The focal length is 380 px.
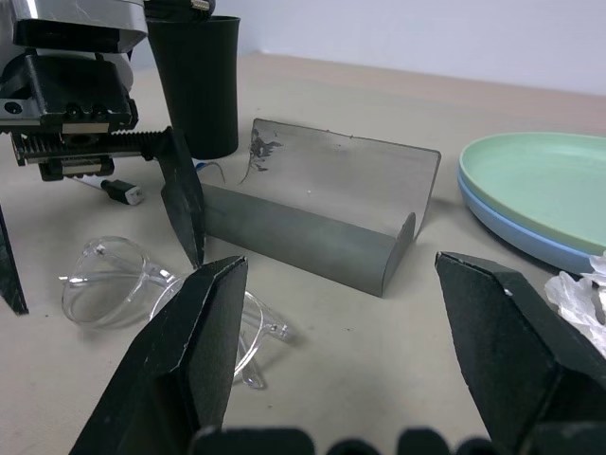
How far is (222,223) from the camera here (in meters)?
0.22

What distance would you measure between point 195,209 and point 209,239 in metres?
0.03

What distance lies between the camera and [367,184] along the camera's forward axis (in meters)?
0.25

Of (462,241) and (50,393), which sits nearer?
(50,393)

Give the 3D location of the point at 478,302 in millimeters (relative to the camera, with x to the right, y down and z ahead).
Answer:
(39, 16, 80)

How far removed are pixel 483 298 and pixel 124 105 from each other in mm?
170

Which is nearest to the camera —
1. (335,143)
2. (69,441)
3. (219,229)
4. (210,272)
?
(210,272)

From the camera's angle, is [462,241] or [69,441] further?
[462,241]

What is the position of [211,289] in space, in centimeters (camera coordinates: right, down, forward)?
(-1.8, 1.2, 7.6)

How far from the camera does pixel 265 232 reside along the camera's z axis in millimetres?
208

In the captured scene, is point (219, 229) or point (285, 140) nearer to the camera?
point (219, 229)

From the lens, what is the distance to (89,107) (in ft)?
0.53

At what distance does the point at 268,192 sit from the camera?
27.9cm

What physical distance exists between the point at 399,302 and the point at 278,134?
0.15 m

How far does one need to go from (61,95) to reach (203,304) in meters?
0.14

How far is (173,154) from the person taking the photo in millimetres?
206

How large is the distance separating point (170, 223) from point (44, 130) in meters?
0.08

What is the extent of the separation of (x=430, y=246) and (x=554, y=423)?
6.70 inches

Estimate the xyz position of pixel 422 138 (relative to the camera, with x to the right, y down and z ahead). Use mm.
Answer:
(125, -91, 378)

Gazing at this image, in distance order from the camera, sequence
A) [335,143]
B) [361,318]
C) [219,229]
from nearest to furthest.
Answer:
[361,318]
[219,229]
[335,143]

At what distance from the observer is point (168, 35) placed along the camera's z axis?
0.876 feet

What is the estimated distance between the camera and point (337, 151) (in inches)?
10.18

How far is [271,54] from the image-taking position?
2.533 feet
